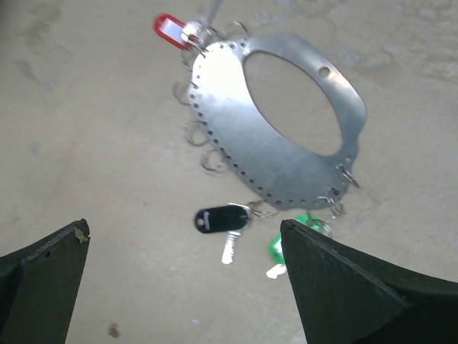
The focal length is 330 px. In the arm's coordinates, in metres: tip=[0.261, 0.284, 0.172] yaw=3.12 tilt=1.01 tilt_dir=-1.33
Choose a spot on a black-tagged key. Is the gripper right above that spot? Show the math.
Black-tagged key: pixel (224, 218)
Where the gripper would land: (250, 219)
Offset right in the image ≈ -0.022 m
Offset up in the image ≈ 0.001 m
Image right, in the arm's axes = (cos(yaw), sin(yaw)) = (cos(3.12), sin(3.12)) = (-1.000, 0.022)
Image up, in the arm's axes = (-sin(yaw), cos(yaw)) = (-0.022, -1.000)
Move = offset right × image right + offset up × image up = -0.022 × (-1.000, 0.022) + 0.001 × (-0.022, -1.000) = (0.022, -0.001) m
Goal = tip + move = (0.261, 0.284) + (0.022, -0.001) = (0.283, 0.283) m
Distance to move = √(0.022² + (-0.001)²) = 0.022 m
Lined up (within 0.02 m)? 0.022 ≥ 0.02, so no
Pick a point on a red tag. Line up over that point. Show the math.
Red tag: pixel (168, 25)
Where the gripper would land: (250, 219)
Offset right in the image ≈ -0.074 m
Offset up in the image ≈ 0.188 m
Image right, in the arm's axes = (cos(yaw), sin(yaw)) = (cos(3.12), sin(3.12)) = (-1.000, 0.022)
Image up, in the arm's axes = (-sin(yaw), cos(yaw)) = (-0.022, -1.000)
Move = offset right × image right + offset up × image up = -0.074 × (-1.000, 0.022) + 0.188 × (-0.022, -1.000) = (0.070, -0.190) m
Goal = tip + move = (0.261, 0.284) + (0.070, -0.190) = (0.331, 0.094) m
Distance to move = √(0.070² + (-0.190)²) = 0.202 m
Lined up already (within 0.02 m)? 0.202 ≥ 0.02, so no
